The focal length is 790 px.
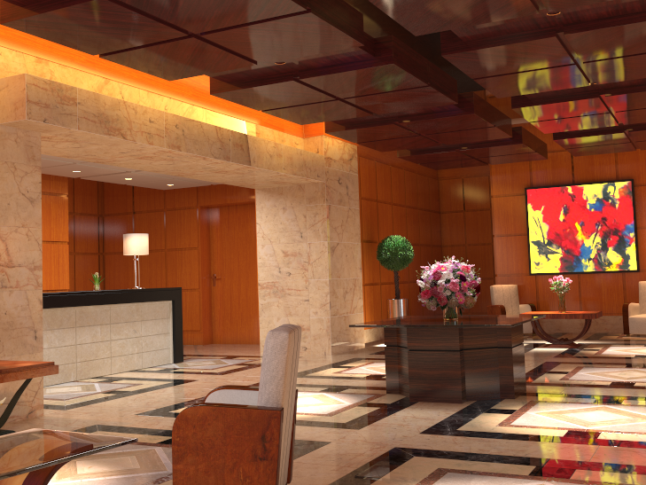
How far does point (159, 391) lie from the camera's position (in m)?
8.88

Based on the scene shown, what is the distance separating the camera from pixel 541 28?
704cm

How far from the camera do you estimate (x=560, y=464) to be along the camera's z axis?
16.5 ft

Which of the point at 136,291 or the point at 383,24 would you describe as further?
the point at 136,291

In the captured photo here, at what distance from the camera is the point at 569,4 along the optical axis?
20.2 feet

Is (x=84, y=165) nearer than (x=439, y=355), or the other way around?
(x=439, y=355)

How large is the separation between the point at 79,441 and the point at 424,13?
421 cm

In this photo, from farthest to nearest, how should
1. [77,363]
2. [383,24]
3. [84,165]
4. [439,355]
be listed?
[84,165] > [77,363] > [383,24] > [439,355]

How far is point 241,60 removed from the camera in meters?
7.32

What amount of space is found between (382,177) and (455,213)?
3.69m

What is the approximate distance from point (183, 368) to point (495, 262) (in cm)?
744

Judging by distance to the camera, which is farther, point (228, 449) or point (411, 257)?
point (411, 257)

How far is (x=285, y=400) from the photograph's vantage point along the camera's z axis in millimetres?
4113

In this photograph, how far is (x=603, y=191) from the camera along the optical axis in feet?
49.5

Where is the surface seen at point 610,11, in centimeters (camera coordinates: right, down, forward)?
(242, -195, 664)

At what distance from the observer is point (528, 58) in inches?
301

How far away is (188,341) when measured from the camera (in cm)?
1522

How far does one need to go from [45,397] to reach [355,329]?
5871 millimetres

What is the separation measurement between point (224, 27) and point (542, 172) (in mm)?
10559

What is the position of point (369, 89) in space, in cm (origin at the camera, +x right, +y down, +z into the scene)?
(52, -169, 870)

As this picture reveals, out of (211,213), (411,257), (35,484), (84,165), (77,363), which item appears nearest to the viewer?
(35,484)

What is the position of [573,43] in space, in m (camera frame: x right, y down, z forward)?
(2.29, -1.82, 7.21)

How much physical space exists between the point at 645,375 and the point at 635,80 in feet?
11.1
